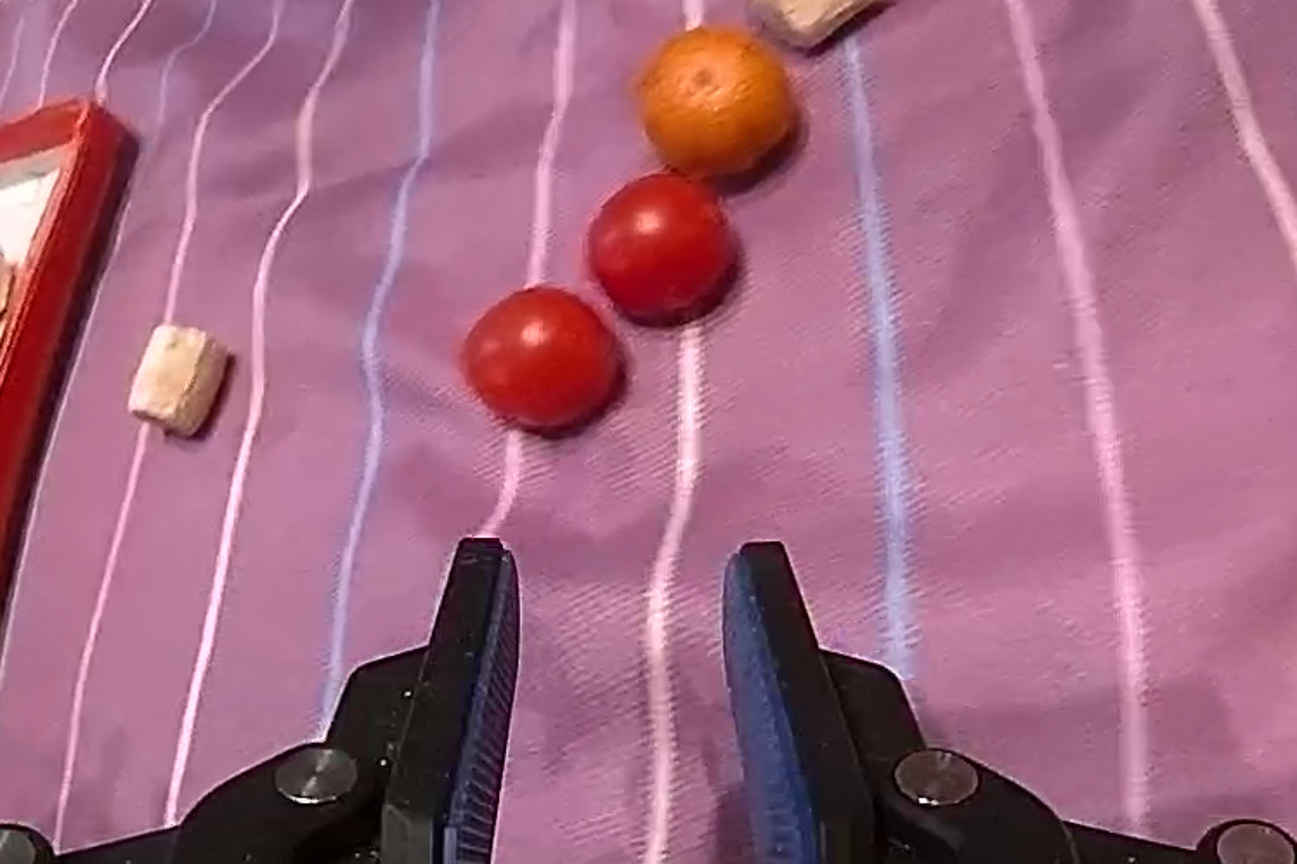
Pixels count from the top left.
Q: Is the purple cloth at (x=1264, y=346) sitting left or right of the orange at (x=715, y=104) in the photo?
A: right
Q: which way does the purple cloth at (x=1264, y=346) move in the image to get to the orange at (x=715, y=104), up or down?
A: up
